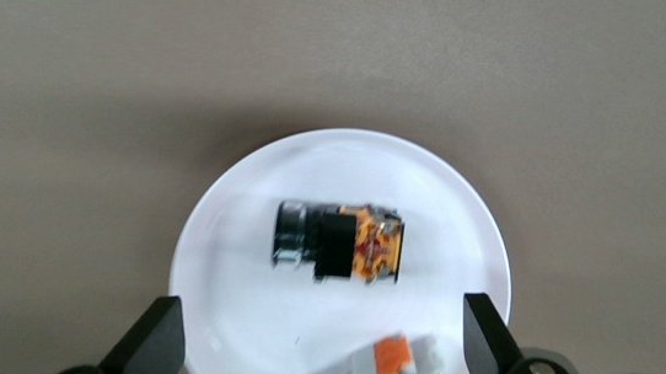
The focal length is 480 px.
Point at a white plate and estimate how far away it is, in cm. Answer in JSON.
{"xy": [268, 330], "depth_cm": 27.2}
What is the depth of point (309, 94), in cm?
26.6
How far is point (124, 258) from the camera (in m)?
0.270
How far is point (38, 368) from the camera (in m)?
0.274
